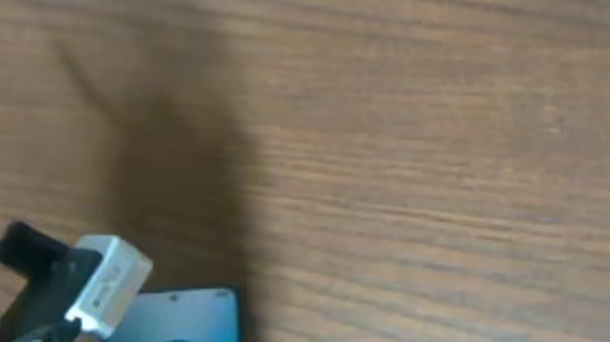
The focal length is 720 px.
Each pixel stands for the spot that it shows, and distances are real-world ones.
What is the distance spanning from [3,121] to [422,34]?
0.968 ft

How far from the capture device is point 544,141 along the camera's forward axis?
38.3 centimetres

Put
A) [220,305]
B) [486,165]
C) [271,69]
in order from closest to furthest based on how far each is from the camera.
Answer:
[486,165] → [220,305] → [271,69]

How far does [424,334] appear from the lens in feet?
1.290

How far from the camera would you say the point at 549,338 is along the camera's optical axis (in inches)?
14.48

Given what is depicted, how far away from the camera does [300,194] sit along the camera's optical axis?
1.420ft

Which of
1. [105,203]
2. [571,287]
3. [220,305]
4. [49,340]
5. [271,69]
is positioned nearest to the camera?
[49,340]

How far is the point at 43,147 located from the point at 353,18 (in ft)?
0.741

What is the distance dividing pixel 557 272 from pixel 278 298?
0.158 m

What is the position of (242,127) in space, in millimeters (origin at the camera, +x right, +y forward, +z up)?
(-36, 454, 27)

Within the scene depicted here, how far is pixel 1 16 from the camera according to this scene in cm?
54.1

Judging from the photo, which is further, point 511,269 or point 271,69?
point 271,69

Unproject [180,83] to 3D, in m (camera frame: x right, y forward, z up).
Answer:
(-0.077, 0.476, 0.057)

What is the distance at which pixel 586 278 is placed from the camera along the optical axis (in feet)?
1.196

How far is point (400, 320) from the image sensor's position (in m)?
0.399

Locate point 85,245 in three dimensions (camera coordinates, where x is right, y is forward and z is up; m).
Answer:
(-0.100, 0.359, -0.033)

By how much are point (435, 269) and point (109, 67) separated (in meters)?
0.256

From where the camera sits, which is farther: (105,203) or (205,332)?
(105,203)

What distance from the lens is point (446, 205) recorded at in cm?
39.9

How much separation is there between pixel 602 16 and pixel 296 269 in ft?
0.743

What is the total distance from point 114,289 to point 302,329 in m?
0.116

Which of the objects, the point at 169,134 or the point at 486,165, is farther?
the point at 169,134

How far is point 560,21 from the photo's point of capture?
1.275 feet
